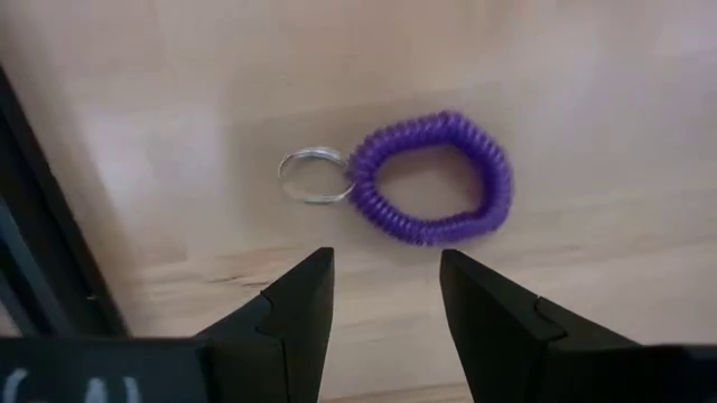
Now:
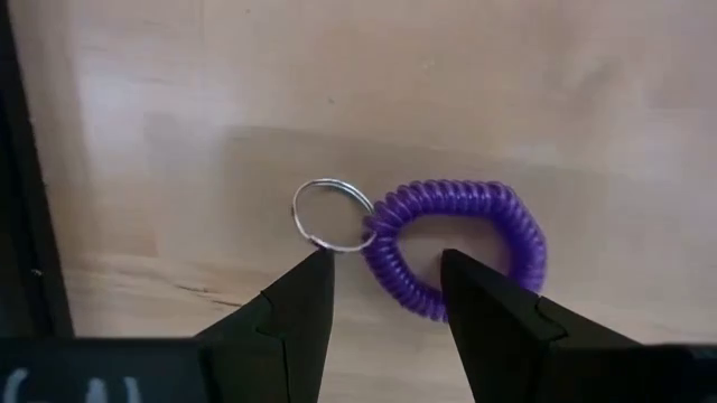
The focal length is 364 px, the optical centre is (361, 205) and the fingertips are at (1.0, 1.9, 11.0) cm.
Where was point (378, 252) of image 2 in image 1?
[362, 197]
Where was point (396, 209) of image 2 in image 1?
[366, 158]
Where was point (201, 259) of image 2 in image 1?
[223, 250]
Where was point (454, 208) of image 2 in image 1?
[414, 143]
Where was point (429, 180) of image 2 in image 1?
[389, 125]
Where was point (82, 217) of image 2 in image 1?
[115, 242]
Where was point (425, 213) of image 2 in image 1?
[391, 153]
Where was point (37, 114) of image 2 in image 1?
[56, 165]
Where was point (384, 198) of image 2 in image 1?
[355, 150]
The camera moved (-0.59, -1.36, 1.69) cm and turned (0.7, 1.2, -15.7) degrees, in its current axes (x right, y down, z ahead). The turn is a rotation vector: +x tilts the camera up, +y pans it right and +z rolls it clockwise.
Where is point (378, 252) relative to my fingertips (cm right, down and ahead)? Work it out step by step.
Match in image 1: (362, 197)
Lens distortion: small
Without the rotation = (362, 197) rotated by (-0.7, -1.2, 15.7) degrees = (356, 201)
Parallax in y = 201 - 252 = -51 px
Pixels from centre = 201 - 205 = -4 px
Depth = (focal length · move down - pixels from centre · move ahead) / parallax = (364 · (-1.36) - (-4) · 1.69) / (-51) = (-495.04 - (-6.76)) / (-51) = -488.28 / (-51) = 9.6 cm
Right of the camera = (x - centre x) · depth / focal length = (378 - 361) · 9.6 / 364 = 0.4 cm
Down from the camera = (y - centre y) · depth / focal length = (252 - 205) · 9.6 / 364 = 1.2 cm
Offset = (right, down, depth) - fingertips = (0.4, 1.2, 9.6) - (1.0, 1.9, 11.0) = (-0.6, -0.7, -1.4) cm
Between the fingers? maybe
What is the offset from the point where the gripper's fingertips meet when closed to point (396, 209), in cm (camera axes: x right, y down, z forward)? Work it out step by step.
Match in image 1: (366, 158)
Lens distortion: small
Without the rotation = (366, 158) rotated by (-0.7, -1.2, 15.7) degrees = (370, 165)
Parallax in y = 165 - 209 = -44 px
Pixels from centre = 165 - 205 = -40 px
Depth = (focal length · move down - pixels from centre · move ahead) / parallax = (364 · (-1.36) - (-40) · 1.69) / (-44) = (-495.04 - (-67.6)) / (-44) = -427.44 / (-44) = 9.7 cm
Right of the camera = (x - centre x) · depth / focal length = (396 - 361) · 9.7 / 364 = 0.9 cm
Down from the camera = (y - centre y) · depth / focal length = (209 - 205) · 9.7 / 364 = 0.1 cm
Offset = (right, down, depth) - fingertips = (0.9, 0.1, 9.7) - (1.0, 1.9, 11.0) = (-0.1, -1.8, -1.3) cm
Between the fingers? no
